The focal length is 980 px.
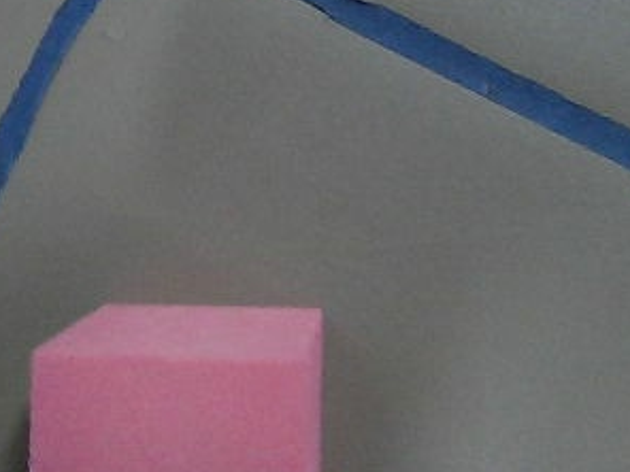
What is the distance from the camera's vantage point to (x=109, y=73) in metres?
0.273

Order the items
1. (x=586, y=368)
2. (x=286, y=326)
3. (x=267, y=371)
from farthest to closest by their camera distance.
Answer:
(x=586, y=368), (x=286, y=326), (x=267, y=371)

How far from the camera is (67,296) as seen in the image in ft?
0.918

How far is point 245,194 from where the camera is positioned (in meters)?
0.274

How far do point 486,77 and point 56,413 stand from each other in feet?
0.459

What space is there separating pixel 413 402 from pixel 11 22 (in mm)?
155

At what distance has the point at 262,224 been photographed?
274 millimetres

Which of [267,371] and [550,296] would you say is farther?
[550,296]

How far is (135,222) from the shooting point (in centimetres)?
27.6

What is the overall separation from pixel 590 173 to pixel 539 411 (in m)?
0.067

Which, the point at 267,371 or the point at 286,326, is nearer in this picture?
the point at 267,371

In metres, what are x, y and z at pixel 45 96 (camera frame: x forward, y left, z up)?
(0.275, 0.076, 0.039)

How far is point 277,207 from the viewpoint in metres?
0.274

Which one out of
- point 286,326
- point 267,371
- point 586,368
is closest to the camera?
point 267,371

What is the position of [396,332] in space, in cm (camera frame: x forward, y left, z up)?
(27.5, -2.3, -2.6)

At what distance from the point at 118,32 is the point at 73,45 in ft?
0.043

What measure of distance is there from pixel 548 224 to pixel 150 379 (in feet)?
0.384

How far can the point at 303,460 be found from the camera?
21.9 centimetres

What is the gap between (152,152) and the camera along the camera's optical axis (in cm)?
27.4

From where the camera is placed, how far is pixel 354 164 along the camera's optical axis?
0.271 metres

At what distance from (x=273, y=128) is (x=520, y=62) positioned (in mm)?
70

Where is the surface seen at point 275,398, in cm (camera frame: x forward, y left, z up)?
(21.8, 0.9, -3.5)
